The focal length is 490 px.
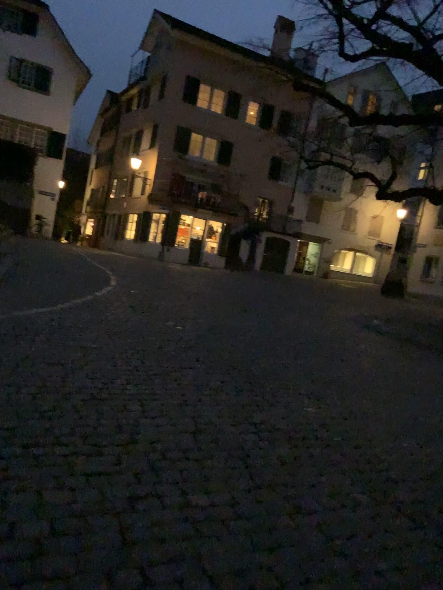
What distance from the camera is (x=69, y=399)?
3543 millimetres

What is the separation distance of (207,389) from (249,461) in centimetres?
140

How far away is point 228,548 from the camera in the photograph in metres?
2.11

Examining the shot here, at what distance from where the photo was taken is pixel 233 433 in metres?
3.47

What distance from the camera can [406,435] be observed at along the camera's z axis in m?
4.12

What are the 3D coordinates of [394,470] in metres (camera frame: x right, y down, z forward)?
(1.19, 1.24, 3.34)

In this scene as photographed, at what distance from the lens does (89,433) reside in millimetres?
3021

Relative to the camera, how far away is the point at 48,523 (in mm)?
2055

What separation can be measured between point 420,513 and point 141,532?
1601 mm

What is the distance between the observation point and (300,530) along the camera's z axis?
7.75 feet

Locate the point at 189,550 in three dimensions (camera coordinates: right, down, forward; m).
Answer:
(-0.13, 1.10, 2.05)

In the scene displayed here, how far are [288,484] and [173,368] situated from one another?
7.43ft

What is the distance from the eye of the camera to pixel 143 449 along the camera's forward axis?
116 inches

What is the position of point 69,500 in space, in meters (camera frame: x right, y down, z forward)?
(-0.70, 0.98, 2.25)

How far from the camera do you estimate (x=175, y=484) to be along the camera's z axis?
2.59 metres
